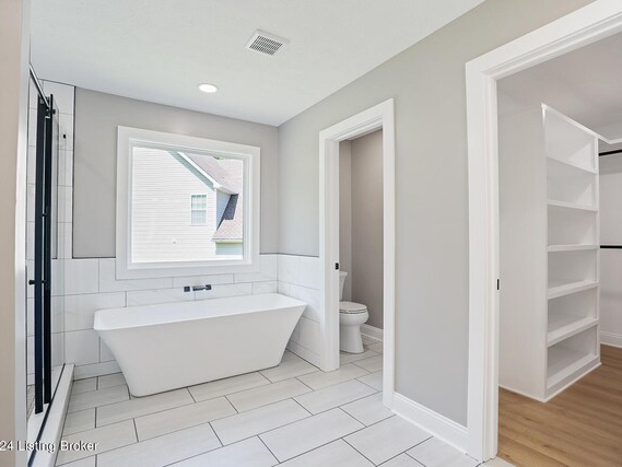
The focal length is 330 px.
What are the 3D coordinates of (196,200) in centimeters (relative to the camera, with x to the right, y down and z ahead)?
(-120, -34, 355)

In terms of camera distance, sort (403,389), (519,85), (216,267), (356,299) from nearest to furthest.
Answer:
(403,389), (519,85), (216,267), (356,299)

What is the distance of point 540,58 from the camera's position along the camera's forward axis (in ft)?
5.16

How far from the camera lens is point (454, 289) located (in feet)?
6.34

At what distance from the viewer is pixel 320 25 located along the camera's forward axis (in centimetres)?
202

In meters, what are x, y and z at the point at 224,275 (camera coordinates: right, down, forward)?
(-0.90, 0.44, 3.53)

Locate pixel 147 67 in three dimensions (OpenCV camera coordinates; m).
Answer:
(-1.23, -1.25, 2.55)

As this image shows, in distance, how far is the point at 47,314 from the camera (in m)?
2.19

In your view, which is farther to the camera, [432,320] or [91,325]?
[91,325]

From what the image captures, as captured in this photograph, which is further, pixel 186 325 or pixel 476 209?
pixel 186 325

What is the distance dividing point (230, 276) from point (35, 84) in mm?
2199

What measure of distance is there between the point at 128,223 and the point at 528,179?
134 inches

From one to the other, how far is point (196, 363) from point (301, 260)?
4.34 feet

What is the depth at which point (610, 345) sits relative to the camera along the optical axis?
12.0ft

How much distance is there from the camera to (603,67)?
2441 mm

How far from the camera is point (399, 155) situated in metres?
2.29

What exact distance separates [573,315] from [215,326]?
3.37m

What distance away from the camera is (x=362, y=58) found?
7.79ft

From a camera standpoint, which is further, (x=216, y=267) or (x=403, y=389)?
(x=216, y=267)

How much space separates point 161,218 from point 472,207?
283 centimetres

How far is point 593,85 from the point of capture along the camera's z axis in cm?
273

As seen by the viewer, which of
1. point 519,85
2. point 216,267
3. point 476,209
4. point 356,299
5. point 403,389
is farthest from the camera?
point 356,299

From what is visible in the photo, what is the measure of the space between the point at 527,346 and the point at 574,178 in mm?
1815
